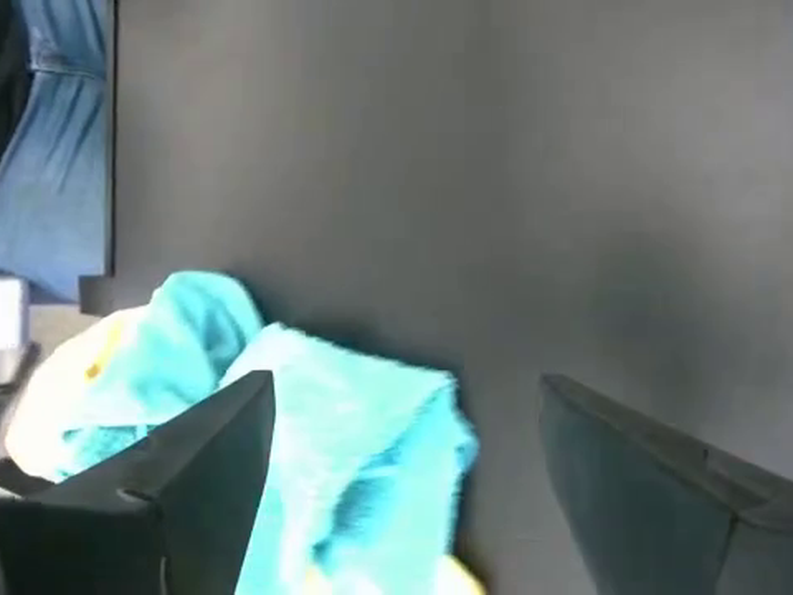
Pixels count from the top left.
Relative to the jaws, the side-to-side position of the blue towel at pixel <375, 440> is 5 millimeters left.
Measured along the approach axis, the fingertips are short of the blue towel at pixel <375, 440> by 80 millimeters.
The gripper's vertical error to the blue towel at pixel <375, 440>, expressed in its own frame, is 68 millimeters down.
